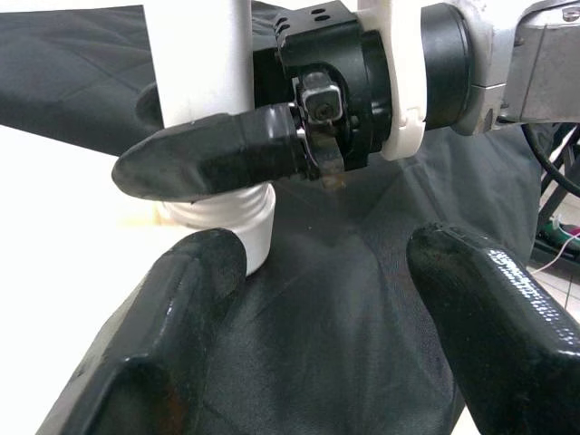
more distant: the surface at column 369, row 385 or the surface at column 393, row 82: surface at column 369, row 385
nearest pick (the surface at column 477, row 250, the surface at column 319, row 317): surface at column 477, row 250
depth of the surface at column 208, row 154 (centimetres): 10.8
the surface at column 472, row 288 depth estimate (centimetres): 6.9
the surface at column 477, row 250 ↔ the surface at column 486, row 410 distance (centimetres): 2.9
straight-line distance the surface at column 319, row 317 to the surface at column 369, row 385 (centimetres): 3.6
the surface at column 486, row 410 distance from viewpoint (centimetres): 6.5
